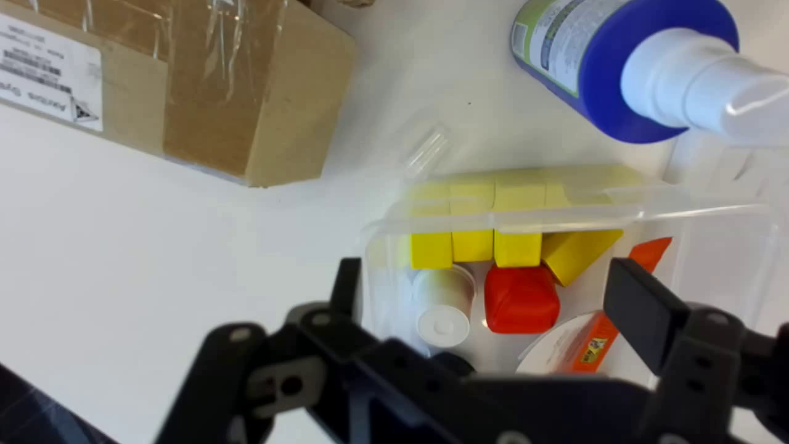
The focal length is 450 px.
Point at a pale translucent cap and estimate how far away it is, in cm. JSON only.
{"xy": [694, 87], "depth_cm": 11.9}
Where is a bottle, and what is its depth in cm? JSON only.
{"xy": [637, 59], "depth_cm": 13.9}
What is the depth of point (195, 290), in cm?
38.2
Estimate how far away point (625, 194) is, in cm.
26.8
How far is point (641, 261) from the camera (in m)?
0.30
